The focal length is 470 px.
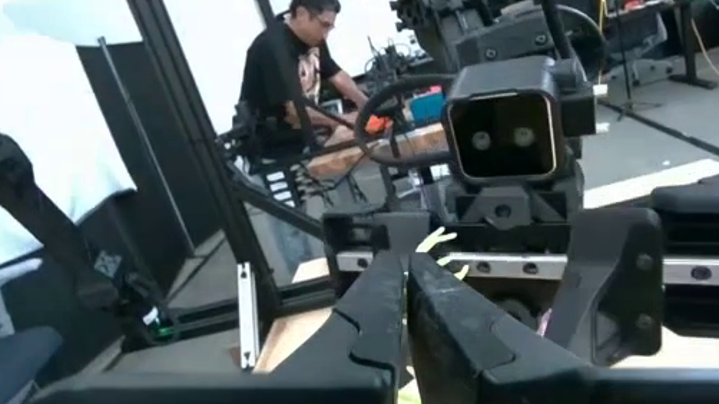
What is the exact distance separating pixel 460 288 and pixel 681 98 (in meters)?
4.689

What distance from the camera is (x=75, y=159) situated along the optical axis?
2680 millimetres

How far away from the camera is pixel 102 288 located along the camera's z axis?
28.33 inches

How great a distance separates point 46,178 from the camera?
2.487m

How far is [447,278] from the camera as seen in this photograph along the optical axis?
8.9cm

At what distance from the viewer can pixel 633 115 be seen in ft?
12.404

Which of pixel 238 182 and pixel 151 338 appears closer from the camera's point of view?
pixel 238 182

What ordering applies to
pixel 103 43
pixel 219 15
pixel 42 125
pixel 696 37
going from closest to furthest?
pixel 42 125 < pixel 103 43 < pixel 219 15 < pixel 696 37

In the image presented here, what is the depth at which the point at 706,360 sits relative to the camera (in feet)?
1.369

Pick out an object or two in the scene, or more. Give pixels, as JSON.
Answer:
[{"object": "person", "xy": [287, 66]}]

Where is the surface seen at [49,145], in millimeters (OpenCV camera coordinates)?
(-1693, -309, 2543)

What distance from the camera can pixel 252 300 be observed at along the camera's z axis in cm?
69.5

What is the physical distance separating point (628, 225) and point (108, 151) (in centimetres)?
323.2

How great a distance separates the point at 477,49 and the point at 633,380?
23.3 cm

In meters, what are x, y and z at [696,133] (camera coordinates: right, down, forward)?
(2.244, -0.452, 3.013)

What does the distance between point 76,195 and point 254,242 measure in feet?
7.928

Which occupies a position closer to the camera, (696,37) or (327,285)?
(327,285)

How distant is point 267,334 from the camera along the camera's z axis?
72.2cm
